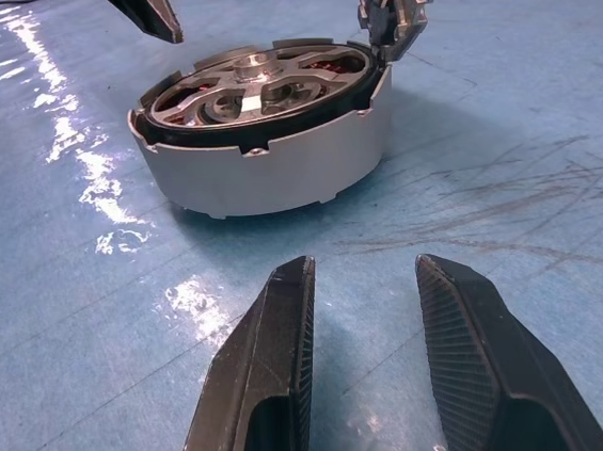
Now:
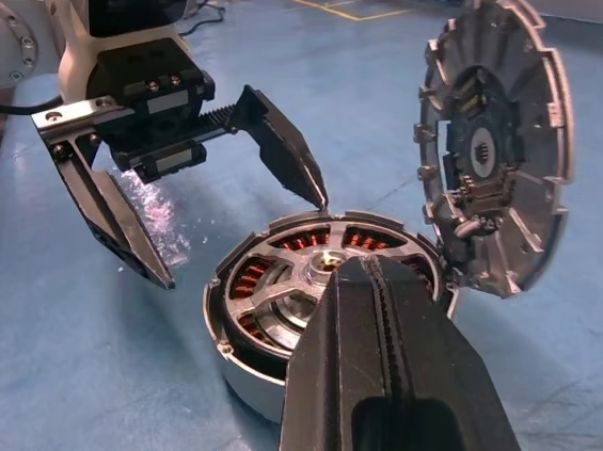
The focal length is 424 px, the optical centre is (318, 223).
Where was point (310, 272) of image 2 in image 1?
[238, 76]
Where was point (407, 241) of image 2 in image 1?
[336, 47]
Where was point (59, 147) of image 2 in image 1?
out of view
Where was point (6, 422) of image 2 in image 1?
out of view
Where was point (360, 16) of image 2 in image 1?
out of view
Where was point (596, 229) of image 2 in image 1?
[528, 42]
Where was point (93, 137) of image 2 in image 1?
out of view
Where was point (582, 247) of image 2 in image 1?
[516, 56]
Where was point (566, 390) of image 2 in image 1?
[511, 151]
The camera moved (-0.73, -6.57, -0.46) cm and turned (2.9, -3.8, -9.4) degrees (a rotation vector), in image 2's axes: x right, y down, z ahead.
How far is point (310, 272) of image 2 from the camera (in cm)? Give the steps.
Match in image 1: (238, 76)
Lens distortion: small
With the camera's turn undone = (238, 76) rotated by (-2.9, 3.8, 9.4) degrees = (290, 92)
Shift in y = 92 - 272 = -180 px
Pixels from centre = 92 - 223 = -131 px
Depth = (focal length × move down - pixels from centre × move ahead) / shift = (424 × (-6.57) - (-131) × (-0.46)) / (-180) = (-2785.68 - 60.26) / (-180) = -2845.94 / (-180) = 15.8 cm
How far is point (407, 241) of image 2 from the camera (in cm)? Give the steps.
Match in image 1: (336, 47)
Lens distortion: small
With the camera's turn undone = (336, 47) rotated by (-2.9, 3.8, 9.4) degrees = (390, 78)
Shift in y = 78 - 241 = -163 px
Pixels from centre = 78 - 223 = -145 px
Depth = (focal length × move down - pixels from centre × move ahead) / shift = (424 × (-6.57) - (-145) × (-0.46)) / (-163) = (-2785.68 - 66.7) / (-163) = -2852.38 / (-163) = 17.5 cm
